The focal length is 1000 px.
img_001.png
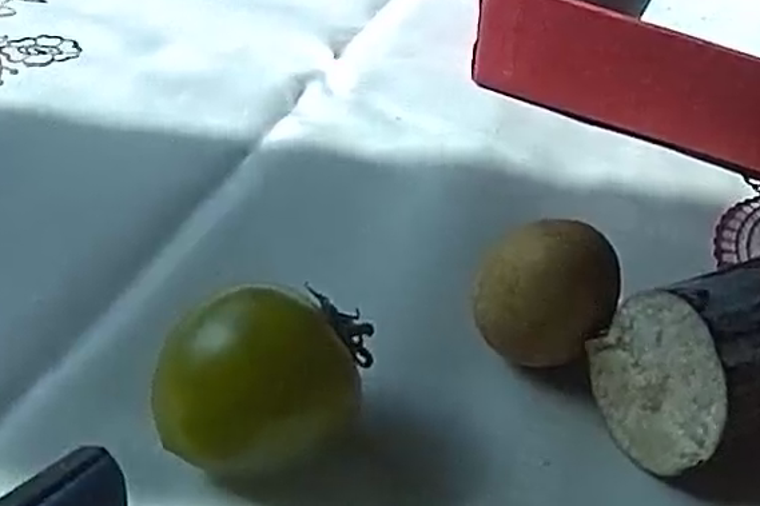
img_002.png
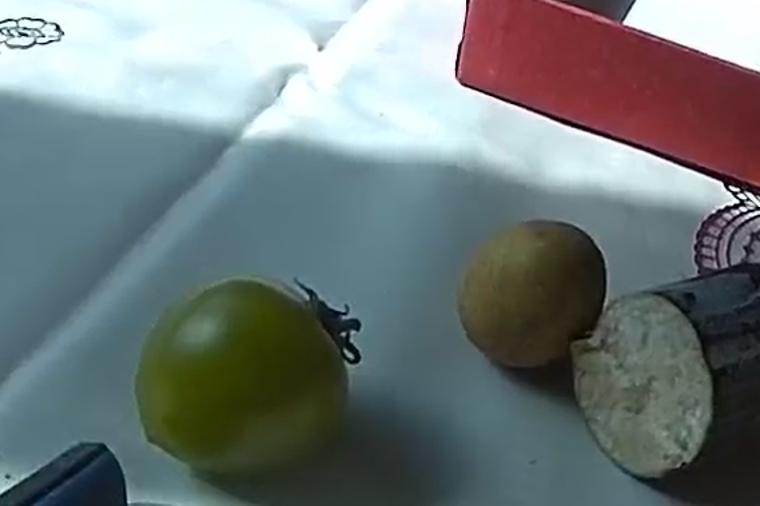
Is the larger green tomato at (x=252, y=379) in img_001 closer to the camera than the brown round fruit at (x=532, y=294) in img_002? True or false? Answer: True.
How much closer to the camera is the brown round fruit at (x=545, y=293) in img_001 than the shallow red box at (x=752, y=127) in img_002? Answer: 3 inches.
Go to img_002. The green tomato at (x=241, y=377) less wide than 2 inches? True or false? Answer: True.
